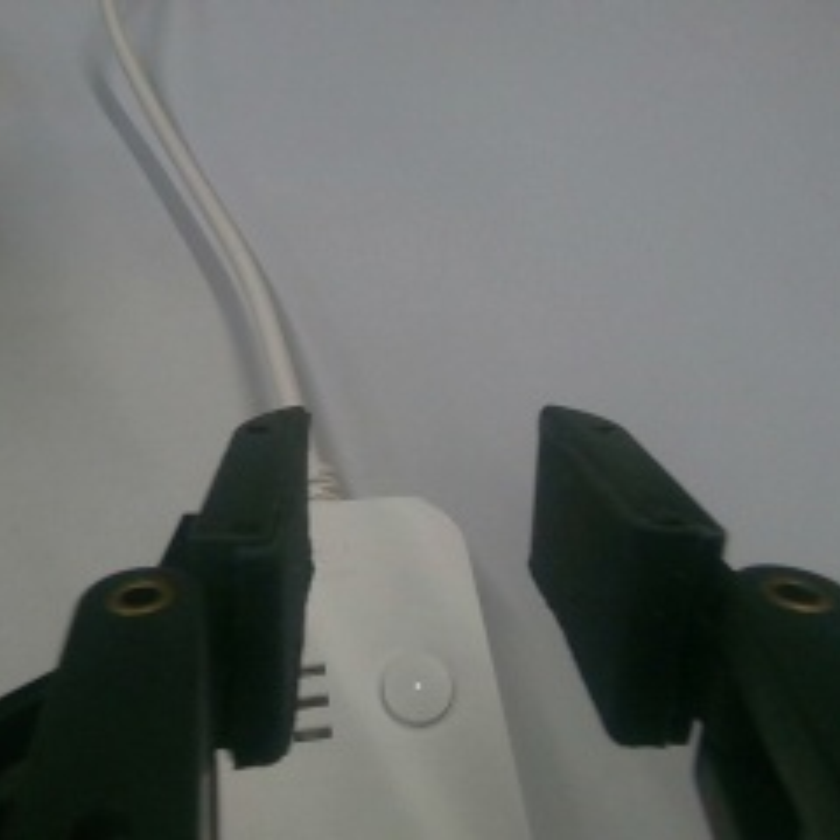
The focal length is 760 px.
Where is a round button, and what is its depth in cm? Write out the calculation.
Position in the image: (418, 691)
Endpoints: (383, 691), (453, 691)
Size in pixels = 453 − 383 = 70 px
Physical size ≈ 1.4 cm
Depth = focal length × physical size ÷ size in pixels = 760 × 1.4 ÷ 70 = 15.2 cm
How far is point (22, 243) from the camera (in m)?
0.285
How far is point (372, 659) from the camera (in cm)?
16.1
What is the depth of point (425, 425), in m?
0.234
